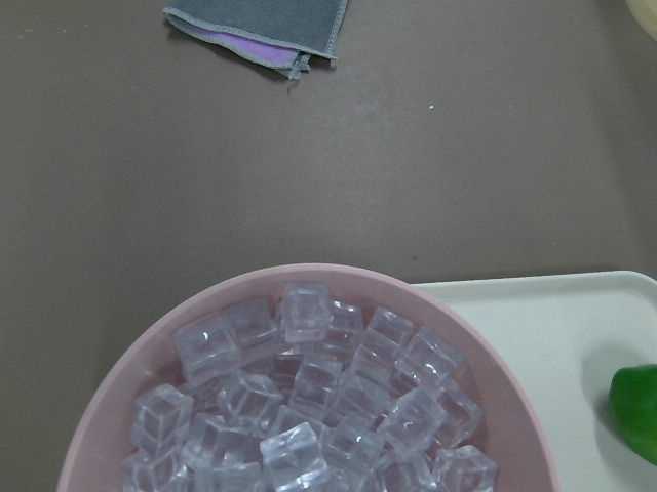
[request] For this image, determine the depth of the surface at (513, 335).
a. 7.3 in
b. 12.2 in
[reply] b.
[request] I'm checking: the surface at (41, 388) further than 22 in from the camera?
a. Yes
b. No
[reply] b.
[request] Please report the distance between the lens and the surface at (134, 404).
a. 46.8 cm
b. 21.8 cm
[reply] b.
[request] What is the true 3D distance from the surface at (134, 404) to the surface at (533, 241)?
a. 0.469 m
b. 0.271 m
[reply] b.
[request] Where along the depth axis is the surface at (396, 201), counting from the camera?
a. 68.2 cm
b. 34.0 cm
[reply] b.
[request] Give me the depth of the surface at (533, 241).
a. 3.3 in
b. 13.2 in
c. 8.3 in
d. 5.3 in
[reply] b.
